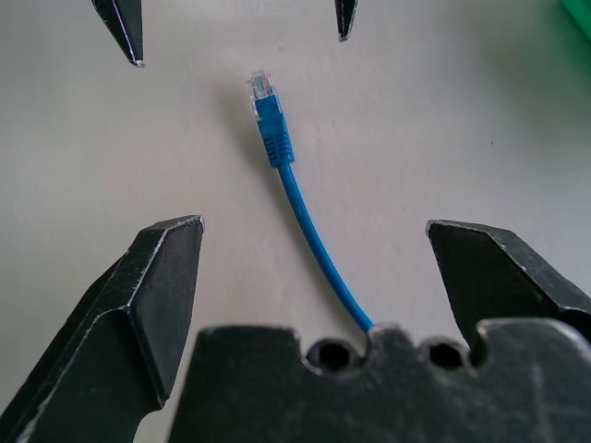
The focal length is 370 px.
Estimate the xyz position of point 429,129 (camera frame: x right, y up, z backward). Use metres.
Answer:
(0.065, 0.043, -0.171)

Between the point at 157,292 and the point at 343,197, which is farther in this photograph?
the point at 343,197

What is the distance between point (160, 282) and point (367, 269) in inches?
3.68

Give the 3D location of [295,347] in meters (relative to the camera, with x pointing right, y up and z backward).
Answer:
(0.001, -0.018, -0.053)

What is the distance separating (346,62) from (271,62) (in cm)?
3.7

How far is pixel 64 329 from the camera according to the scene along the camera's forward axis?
57 mm

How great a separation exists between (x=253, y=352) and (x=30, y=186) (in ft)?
0.467

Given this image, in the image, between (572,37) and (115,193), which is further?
(572,37)

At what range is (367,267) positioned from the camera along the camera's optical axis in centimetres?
14.5

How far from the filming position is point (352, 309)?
13.7cm

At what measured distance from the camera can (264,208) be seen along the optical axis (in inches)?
5.97

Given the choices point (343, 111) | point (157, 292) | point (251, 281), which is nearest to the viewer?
point (157, 292)

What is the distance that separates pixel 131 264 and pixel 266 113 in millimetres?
108

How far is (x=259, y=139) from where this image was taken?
0.534 ft

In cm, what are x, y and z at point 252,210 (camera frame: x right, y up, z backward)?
(-1.6, 0.4, -15.1)

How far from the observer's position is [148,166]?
0.154 metres

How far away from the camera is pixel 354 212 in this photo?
0.154 m

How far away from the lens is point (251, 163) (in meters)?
0.158

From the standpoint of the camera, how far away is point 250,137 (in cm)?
16.3

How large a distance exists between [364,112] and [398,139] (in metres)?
0.021

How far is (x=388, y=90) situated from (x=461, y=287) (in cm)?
12.0

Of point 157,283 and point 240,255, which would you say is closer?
point 157,283

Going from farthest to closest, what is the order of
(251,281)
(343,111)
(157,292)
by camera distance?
(343,111) → (251,281) → (157,292)
